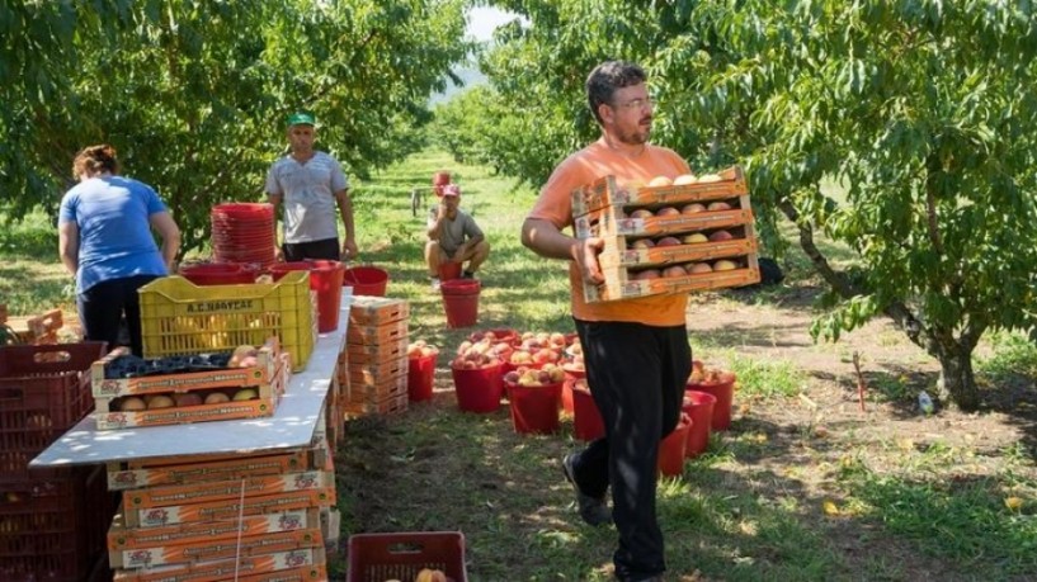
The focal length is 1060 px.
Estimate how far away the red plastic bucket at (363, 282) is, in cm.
873.4
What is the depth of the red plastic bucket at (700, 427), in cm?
578.1
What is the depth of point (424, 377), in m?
7.207
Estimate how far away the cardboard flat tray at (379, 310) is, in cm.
678.1
